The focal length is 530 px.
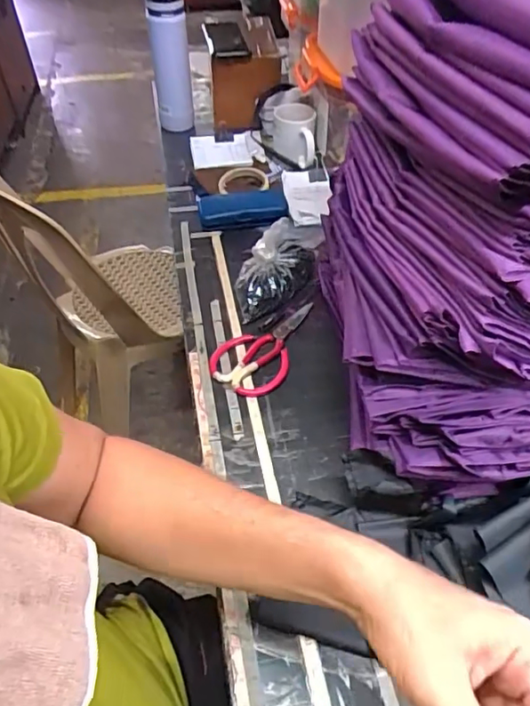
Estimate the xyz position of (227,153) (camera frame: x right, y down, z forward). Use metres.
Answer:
(-0.080, -0.424, 1.123)

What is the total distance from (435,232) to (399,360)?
14.3 centimetres

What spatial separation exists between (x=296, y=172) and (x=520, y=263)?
2.168 feet

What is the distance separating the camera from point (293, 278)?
788mm

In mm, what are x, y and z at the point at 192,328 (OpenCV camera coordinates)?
(-104, -35, 757)

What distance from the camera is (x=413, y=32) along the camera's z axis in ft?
1.81

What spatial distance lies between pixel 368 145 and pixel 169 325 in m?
0.71

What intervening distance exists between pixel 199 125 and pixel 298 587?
108.1 centimetres

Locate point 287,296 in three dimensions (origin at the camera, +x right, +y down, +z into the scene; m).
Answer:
(0.033, -0.083, 0.776)

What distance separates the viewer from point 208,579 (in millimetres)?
398

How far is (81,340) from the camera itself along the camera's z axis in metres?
1.19

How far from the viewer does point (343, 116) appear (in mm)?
979

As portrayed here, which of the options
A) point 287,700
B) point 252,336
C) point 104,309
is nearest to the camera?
point 287,700

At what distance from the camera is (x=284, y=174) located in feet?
3.37

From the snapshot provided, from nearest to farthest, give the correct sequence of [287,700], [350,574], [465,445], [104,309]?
[350,574]
[287,700]
[465,445]
[104,309]

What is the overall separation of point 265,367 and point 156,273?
767 mm

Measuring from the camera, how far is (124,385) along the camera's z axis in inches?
49.28

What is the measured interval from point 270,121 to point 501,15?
0.63 meters

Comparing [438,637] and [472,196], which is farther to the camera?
[472,196]

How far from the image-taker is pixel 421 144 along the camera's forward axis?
55.4 cm

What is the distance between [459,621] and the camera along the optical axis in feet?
0.95

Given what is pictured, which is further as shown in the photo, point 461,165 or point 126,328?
point 126,328

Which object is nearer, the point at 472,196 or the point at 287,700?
the point at 287,700
